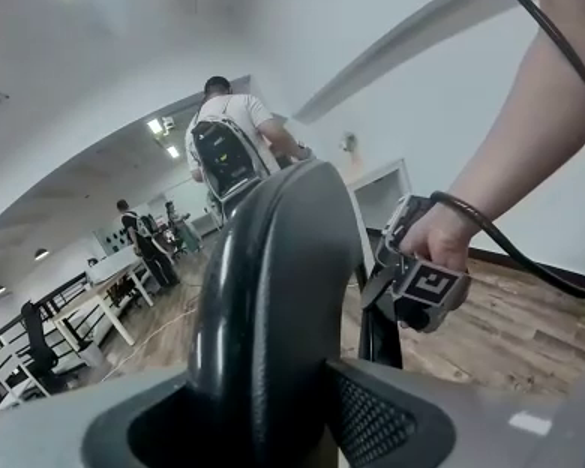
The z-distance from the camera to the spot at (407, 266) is 26 cm.
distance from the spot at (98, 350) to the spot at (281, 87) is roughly 379 cm
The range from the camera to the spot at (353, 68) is 150 cm.
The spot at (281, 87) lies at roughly 233 cm from the camera.
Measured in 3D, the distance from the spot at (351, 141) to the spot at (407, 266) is 201 cm.
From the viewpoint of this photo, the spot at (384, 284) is 33 cm away.
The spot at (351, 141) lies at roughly 201 cm from the camera.
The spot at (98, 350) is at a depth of 193 cm.
